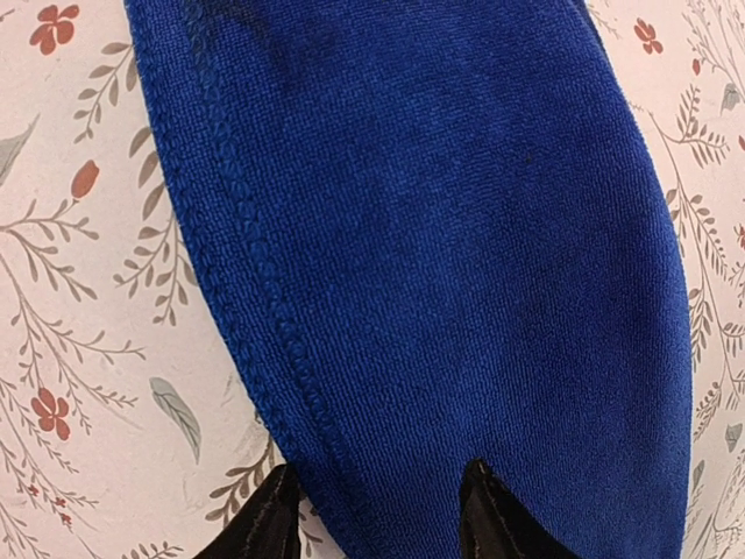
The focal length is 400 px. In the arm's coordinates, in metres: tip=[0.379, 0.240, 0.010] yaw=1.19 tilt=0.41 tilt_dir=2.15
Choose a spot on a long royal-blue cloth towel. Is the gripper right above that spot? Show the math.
Long royal-blue cloth towel: at (414, 189)
Where the gripper would land: (378, 476)
Gap right in the picture ≈ 0.011 m
Gap up in the picture ≈ 0.072 m
Picture right, in the arm's axes = (cos(yaw), sin(yaw)) = (cos(1.19), sin(1.19)) = (0.372, 0.928)
Picture up, in the arm's axes = (-sin(yaw), cos(yaw)) = (-0.928, 0.372)
Move = gap right × picture right + gap up × picture up = 0.011 × (0.372, 0.928) + 0.072 × (-0.928, 0.372) = (-0.063, 0.037) m
New position = tip + move = (0.379, 0.240) + (-0.063, 0.037) = (0.316, 0.277) m
Length of the move = √((-0.063)² + 0.037²) = 0.073 m
Lined up (within 0.02 m)? 0.073 ≥ 0.02, so no
